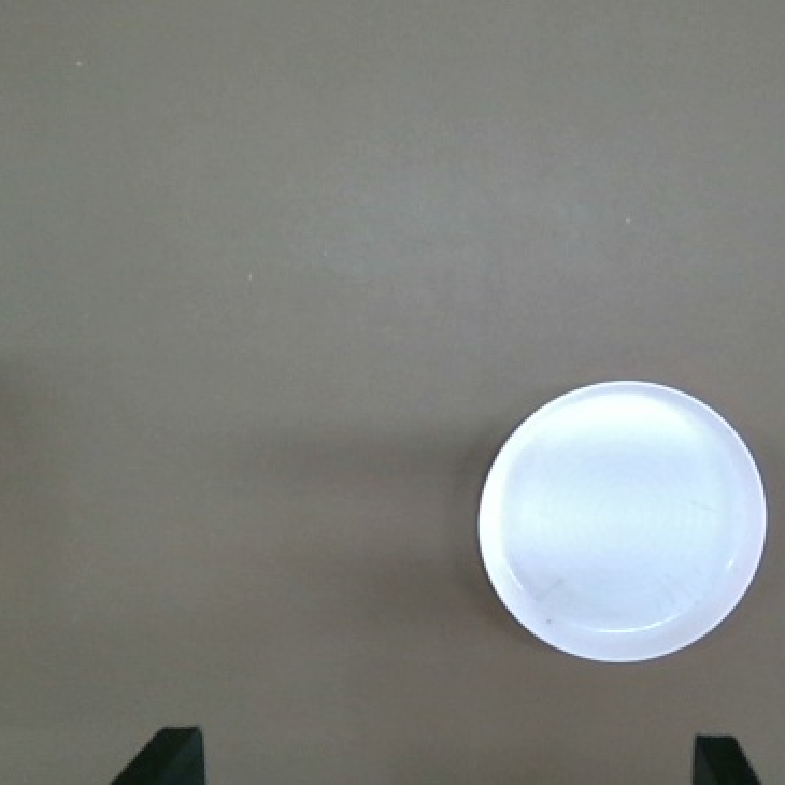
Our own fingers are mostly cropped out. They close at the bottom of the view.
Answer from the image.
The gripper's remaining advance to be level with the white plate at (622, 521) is 383mm.
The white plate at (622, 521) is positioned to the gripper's right.
